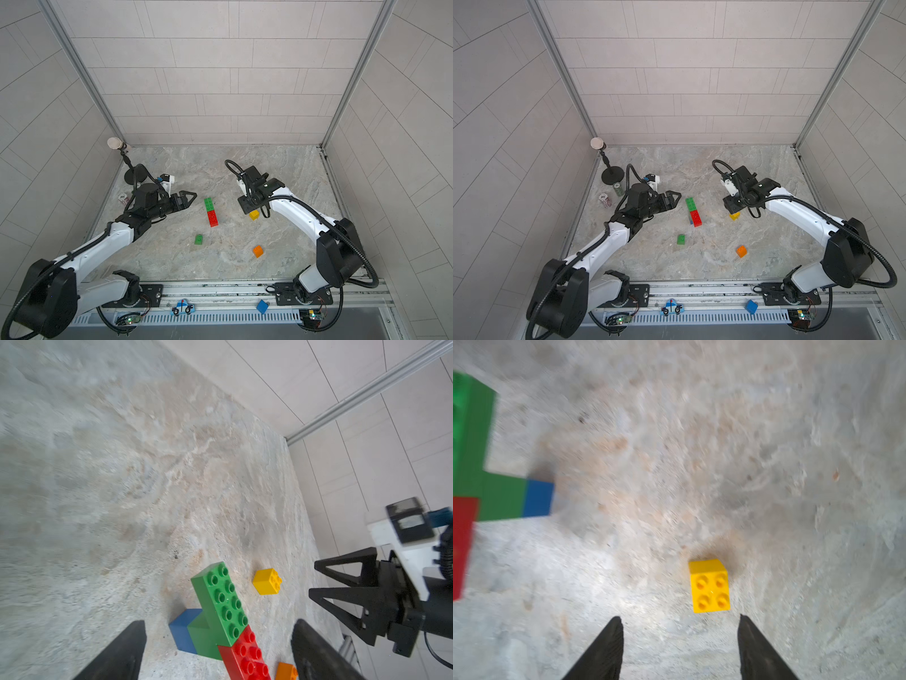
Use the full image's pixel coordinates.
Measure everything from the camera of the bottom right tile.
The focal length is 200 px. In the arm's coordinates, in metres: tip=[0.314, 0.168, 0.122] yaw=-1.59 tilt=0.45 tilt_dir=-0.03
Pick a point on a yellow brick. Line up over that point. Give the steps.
Yellow brick: pixel (709, 586)
Where the gripper would land: (677, 559)
Offset right in the picture ~ 0.027 m
Offset up in the picture ~ -0.012 m
Picture right, in the arm's axes = (cos(yaw), sin(yaw)) = (cos(-1.59), sin(-1.59)) = (-0.019, -1.000)
Picture up, in the arm's axes = (-sin(yaw), cos(yaw)) = (1.000, -0.019)
Move = offset right * picture right + offset up * picture up = 0.027 * (-0.019, -1.000) + (-0.012) * (1.000, -0.019) = (-0.013, -0.027) m
Target = tip + move = (0.314, 0.168) + (-0.013, -0.027) = (0.301, 0.141) m
Distance to move = sqrt((-0.013)**2 + (-0.027)**2) = 0.030 m
Already lined up (within 0.02 m)? 0.030 >= 0.02, so no
